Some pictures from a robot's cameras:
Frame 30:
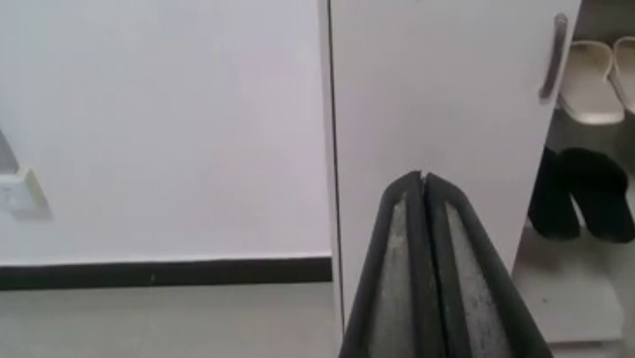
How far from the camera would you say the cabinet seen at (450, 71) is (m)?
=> approximately 0.604 meters
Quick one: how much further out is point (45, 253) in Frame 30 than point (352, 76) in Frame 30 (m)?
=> approximately 0.595 meters
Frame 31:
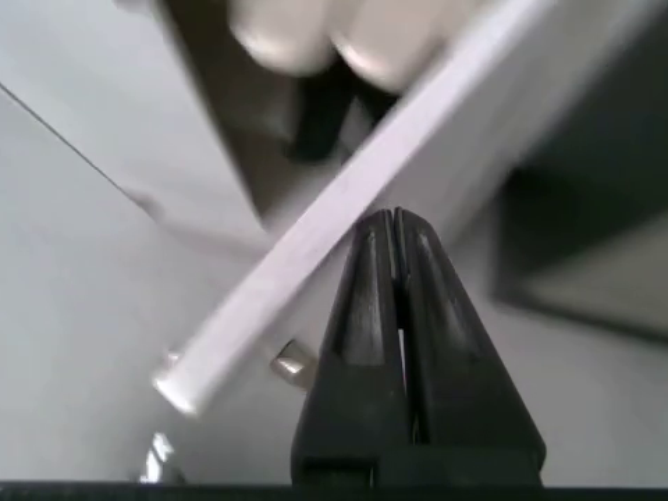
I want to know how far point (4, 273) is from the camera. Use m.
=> approximately 0.975 meters
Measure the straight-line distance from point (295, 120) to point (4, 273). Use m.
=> approximately 0.754 meters
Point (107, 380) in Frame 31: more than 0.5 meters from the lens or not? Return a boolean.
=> true
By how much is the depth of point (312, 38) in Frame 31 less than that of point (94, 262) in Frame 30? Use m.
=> 0.812 meters
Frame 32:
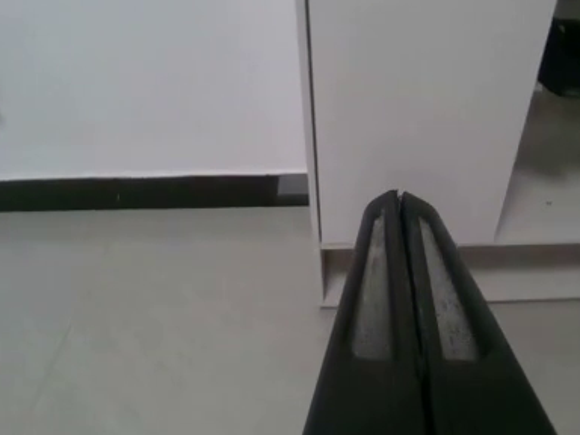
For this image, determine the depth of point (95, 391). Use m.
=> approximately 0.749 meters
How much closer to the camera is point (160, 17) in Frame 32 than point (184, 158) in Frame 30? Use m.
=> 0.246 meters
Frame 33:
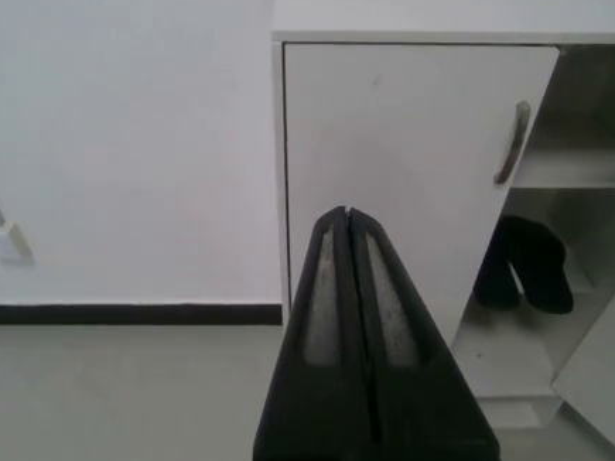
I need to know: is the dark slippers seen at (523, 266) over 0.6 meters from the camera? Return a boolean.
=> true
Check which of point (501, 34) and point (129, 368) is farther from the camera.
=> point (129, 368)
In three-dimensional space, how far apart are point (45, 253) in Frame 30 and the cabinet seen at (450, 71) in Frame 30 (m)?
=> approximately 0.954 meters
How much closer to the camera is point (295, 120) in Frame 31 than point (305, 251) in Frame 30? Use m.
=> 0.561 meters
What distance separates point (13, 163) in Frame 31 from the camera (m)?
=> approximately 1.055 meters
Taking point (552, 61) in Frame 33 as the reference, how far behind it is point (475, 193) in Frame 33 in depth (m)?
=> approximately 0.098 meters
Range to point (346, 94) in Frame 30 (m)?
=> approximately 0.618 meters
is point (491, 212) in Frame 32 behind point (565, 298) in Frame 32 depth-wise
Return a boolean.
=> false
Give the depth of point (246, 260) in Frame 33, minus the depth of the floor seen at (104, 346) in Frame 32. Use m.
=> 0.183 meters
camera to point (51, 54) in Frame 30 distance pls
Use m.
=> approximately 0.927 meters
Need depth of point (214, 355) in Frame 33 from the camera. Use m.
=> approximately 1.060 meters
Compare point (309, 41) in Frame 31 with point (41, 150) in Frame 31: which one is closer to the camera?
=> point (309, 41) in Frame 31
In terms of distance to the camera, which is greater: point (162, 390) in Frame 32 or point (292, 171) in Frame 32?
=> point (292, 171) in Frame 32
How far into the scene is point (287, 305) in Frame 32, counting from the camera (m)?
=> approximately 0.826 meters
